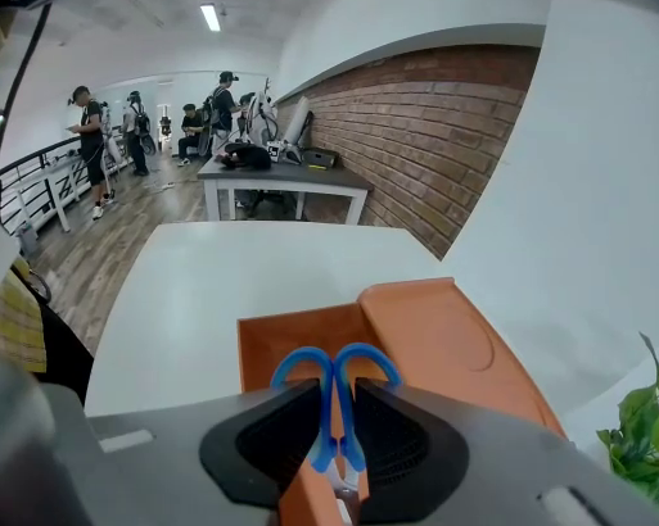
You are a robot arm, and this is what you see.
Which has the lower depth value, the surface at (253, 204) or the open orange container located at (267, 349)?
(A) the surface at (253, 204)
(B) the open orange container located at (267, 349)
B
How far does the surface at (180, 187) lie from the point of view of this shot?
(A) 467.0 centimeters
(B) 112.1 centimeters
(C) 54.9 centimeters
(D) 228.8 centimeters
D
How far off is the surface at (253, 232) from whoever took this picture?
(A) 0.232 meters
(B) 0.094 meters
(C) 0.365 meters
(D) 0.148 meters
C
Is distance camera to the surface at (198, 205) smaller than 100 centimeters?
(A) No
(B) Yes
A
